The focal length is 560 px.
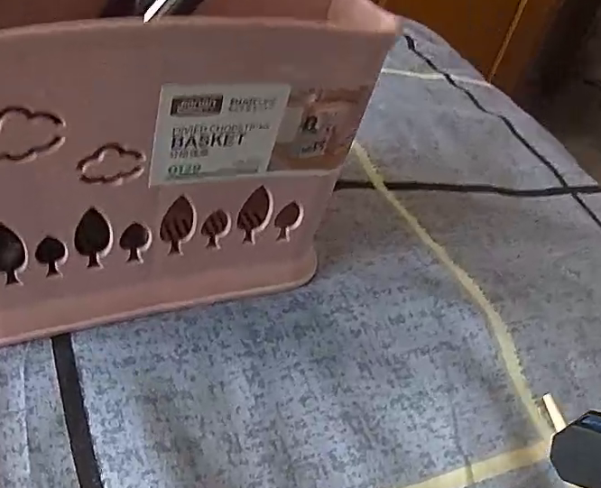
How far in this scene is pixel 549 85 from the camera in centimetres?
304.4

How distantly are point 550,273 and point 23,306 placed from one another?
249 mm

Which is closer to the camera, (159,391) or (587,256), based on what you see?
(159,391)

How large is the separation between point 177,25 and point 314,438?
0.427ft

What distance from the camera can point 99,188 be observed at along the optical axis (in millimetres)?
155

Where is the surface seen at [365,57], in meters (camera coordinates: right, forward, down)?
(0.020, 0.162, -0.058)

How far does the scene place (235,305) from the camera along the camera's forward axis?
205mm

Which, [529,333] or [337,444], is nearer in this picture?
[337,444]

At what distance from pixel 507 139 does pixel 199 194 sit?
292 millimetres

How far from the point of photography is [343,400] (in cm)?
18.5

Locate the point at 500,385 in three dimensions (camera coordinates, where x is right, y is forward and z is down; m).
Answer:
(0.082, 0.209, 0.053)

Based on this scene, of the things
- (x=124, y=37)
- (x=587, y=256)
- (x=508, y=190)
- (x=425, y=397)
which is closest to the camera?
(x=124, y=37)

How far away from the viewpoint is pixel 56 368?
0.165m

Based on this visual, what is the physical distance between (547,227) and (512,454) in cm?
17.0

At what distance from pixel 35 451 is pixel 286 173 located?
0.120 m

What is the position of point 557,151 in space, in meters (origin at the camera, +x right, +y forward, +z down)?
(0.203, 0.408, -0.084)

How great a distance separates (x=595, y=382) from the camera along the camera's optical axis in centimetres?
22.7

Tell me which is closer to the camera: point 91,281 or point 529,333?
point 91,281

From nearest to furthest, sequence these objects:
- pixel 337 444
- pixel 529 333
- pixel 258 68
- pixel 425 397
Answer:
pixel 258 68 < pixel 337 444 < pixel 425 397 < pixel 529 333

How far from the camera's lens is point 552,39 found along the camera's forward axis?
9.180ft

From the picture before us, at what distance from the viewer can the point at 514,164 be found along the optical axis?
363 mm

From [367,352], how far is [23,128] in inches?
5.55

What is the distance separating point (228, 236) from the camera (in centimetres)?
19.6
